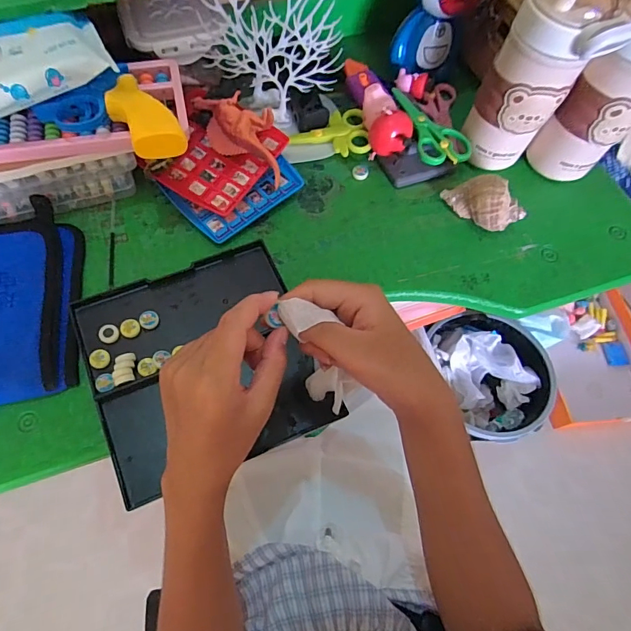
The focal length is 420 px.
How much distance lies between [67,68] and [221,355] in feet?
0.986

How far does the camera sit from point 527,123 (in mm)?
466

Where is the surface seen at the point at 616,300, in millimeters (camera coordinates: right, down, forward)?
(800, -35, 1225)

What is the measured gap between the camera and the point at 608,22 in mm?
396

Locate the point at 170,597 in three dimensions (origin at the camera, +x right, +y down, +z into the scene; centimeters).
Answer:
(-10.3, 19.9, 27.2)

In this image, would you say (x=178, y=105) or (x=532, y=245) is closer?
(x=178, y=105)

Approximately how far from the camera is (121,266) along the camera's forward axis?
16.45 inches

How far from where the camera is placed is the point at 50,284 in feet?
1.265

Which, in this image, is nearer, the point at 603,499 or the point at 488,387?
the point at 488,387

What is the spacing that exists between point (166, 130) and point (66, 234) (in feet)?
0.529

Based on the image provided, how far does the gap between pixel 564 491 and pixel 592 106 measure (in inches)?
35.28

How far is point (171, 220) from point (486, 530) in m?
0.405

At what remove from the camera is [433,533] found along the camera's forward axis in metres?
0.320

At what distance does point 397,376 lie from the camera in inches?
9.94

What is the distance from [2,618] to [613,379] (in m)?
1.527

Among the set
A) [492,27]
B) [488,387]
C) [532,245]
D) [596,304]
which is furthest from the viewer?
[596,304]

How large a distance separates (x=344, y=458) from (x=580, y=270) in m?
0.328

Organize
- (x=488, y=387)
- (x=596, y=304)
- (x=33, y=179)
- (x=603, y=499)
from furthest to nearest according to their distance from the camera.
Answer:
(x=596, y=304) > (x=603, y=499) > (x=488, y=387) > (x=33, y=179)

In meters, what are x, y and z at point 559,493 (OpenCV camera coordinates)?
(0.566, 0.423, 1.023)

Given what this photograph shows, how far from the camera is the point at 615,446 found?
107.7cm

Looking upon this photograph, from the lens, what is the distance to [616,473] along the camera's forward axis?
105.3cm

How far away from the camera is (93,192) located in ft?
1.450

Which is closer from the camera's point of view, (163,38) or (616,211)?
(163,38)
